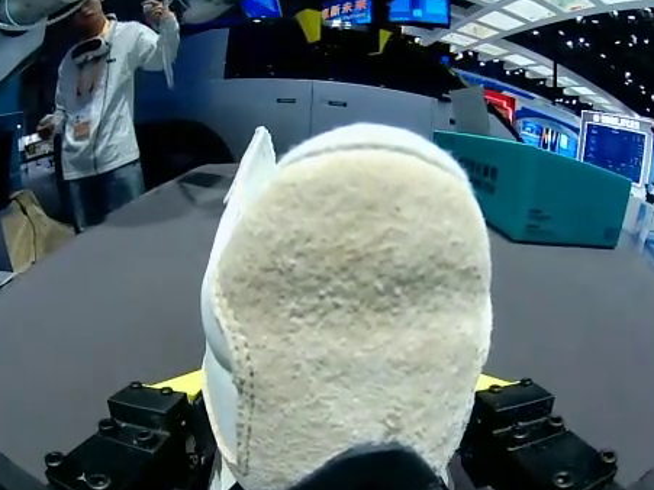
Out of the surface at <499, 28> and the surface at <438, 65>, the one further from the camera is the surface at <499, 28>.
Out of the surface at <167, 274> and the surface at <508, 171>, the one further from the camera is the surface at <508, 171>.
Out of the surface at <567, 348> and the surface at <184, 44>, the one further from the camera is the surface at <184, 44>.
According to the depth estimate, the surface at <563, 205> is 35.9 cm from the camera.
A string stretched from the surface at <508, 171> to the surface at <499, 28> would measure 565.9 cm.
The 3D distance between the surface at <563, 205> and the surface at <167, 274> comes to 51.6 cm.
